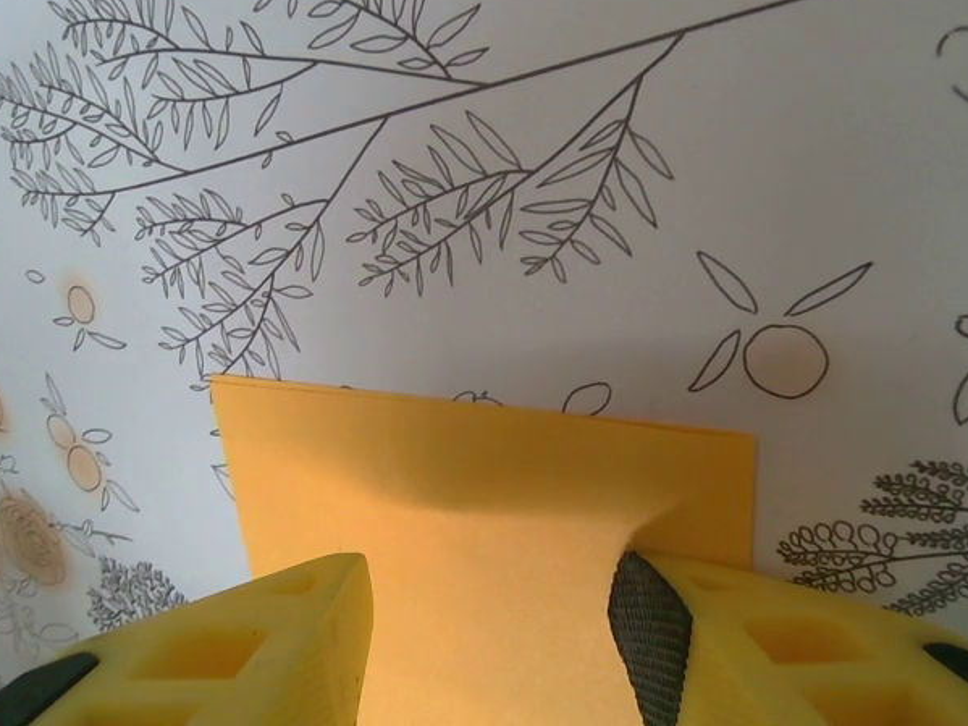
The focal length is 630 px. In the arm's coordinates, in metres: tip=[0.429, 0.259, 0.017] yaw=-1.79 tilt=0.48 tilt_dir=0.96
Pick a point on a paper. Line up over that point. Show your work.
Paper: pixel (492, 519)
Going straight down, the gripper lands at: (520, 559)
Gap right in the image ≈ -0.005 m
Gap up in the image ≈ 0.006 m
Image right, in the arm's axes = (cos(yaw), sin(yaw)) = (cos(-1.79), sin(-1.79)) = (-0.217, -0.976)
Image up, in the arm's axes = (-sin(yaw), cos(yaw)) = (0.976, -0.217)
Move = gap right × image right + gap up × image up = -0.005 × (-0.217, -0.976) + 0.006 × (0.976, -0.217) = (0.007, 0.004) m
Target = tip + move = (0.429, 0.259) + (0.007, 0.004) = (0.436, 0.263) m
Length of the move = √(0.007² + 0.004²) = 0.008 m
Lined up before the move (within 0.02 m)? 0.008 < 0.02, so yes
